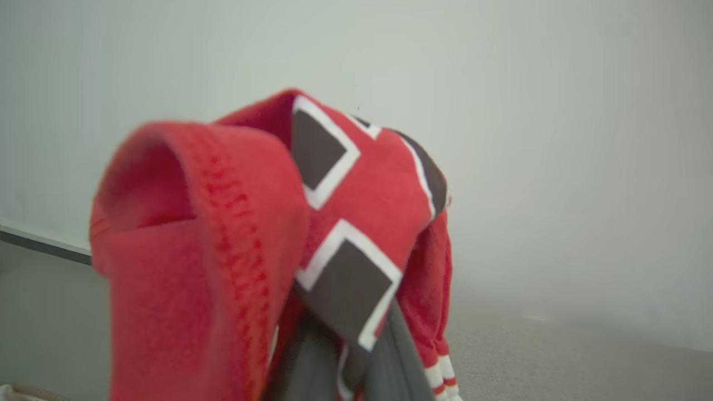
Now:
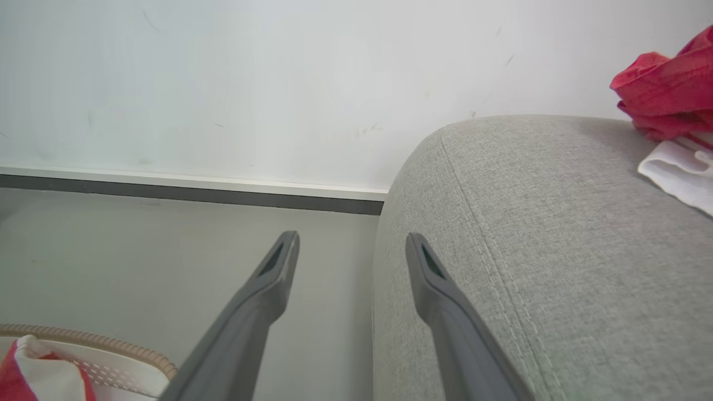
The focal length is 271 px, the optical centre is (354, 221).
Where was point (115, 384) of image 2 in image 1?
out of view
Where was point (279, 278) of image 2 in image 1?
moved
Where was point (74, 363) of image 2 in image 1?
out of view
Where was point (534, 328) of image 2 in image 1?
out of view
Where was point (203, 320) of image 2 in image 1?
out of view
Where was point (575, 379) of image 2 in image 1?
out of view
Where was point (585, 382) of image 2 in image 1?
out of view
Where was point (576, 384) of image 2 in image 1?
out of view
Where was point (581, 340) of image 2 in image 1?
out of view
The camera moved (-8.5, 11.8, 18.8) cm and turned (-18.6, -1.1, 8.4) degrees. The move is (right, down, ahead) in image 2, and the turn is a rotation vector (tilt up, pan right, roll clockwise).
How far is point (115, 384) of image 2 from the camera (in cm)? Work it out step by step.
Match in image 1: out of view, so can't triangulate
Estimated depth ≈ 28.6 cm
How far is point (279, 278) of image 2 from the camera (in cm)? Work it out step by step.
Match in image 1: it moved, so can't triangulate
Estimated depth ≈ 8.6 cm
